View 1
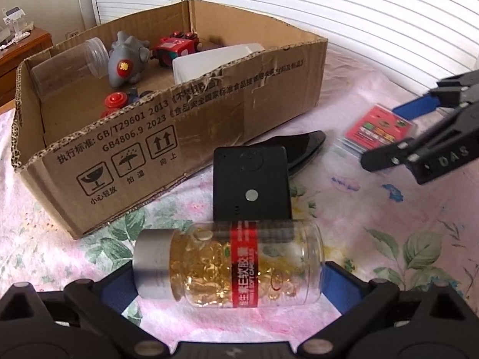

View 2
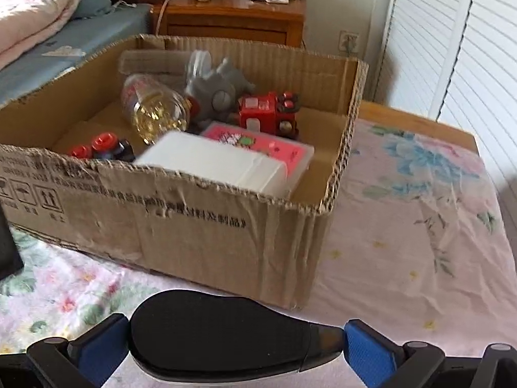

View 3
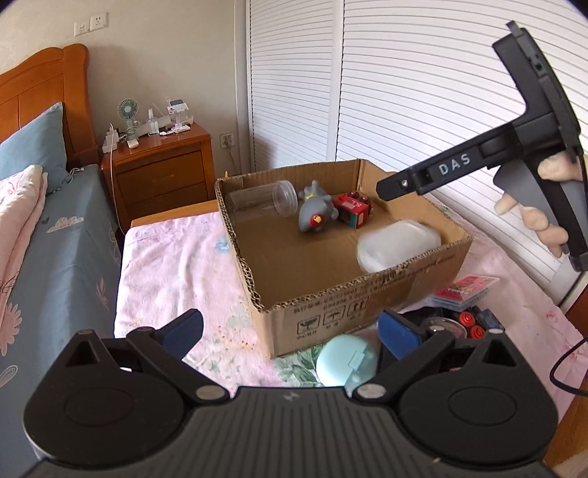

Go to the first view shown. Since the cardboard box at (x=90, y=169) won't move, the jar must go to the left in the image to meet it.
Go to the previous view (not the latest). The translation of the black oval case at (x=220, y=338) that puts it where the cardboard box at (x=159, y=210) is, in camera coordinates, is 33 mm to the left, 49 mm up and 57 mm forward.
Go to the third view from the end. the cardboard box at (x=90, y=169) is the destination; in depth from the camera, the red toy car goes closer
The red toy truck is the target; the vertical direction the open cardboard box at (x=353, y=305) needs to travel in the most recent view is up.
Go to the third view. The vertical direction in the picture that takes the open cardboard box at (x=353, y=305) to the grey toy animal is up.
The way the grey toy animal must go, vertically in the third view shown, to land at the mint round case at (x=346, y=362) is down.
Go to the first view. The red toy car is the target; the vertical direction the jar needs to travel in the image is up.
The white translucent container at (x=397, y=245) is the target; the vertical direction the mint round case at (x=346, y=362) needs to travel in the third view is up.
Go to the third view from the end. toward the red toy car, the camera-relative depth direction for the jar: farther
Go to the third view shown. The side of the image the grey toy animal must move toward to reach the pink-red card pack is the right.
